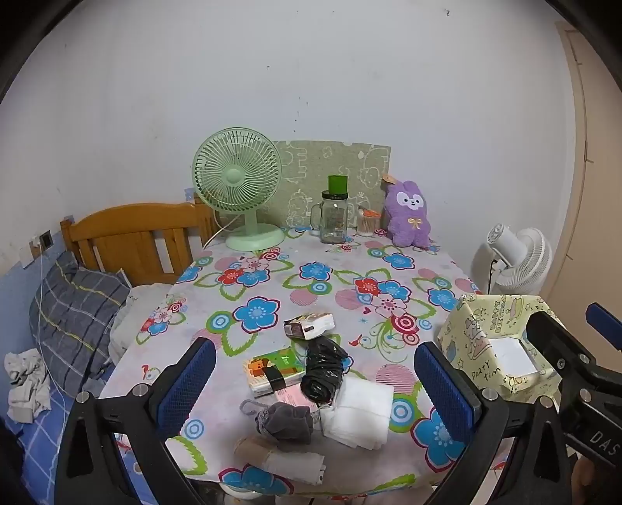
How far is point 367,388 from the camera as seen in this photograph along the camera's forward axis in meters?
0.255

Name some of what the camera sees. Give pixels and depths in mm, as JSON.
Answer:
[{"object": "beige roll", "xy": [280, 458], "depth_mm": 182}, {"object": "folded white cloth", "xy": [362, 412], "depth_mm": 227}]

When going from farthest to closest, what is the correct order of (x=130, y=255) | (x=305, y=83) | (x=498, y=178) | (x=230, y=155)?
1. (x=130, y=255)
2. (x=498, y=178)
3. (x=305, y=83)
4. (x=230, y=155)

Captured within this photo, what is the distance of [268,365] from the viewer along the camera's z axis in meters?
0.272

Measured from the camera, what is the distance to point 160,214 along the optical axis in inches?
27.66

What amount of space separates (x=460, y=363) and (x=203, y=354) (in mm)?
300

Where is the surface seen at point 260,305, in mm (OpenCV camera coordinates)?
(-97, 61, 424)

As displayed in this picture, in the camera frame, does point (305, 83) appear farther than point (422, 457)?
Yes

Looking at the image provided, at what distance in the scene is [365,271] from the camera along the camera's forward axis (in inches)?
20.90

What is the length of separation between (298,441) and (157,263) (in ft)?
2.913

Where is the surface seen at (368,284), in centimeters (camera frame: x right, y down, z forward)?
(11.4, 2.7, 48.9)

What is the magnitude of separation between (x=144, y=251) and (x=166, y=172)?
328 mm

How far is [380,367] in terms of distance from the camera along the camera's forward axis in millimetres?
306

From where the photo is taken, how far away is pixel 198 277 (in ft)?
1.647

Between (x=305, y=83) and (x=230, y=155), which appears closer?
(x=230, y=155)

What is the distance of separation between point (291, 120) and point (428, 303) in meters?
0.618

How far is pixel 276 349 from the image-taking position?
33.5 cm

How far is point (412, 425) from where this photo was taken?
0.729 ft
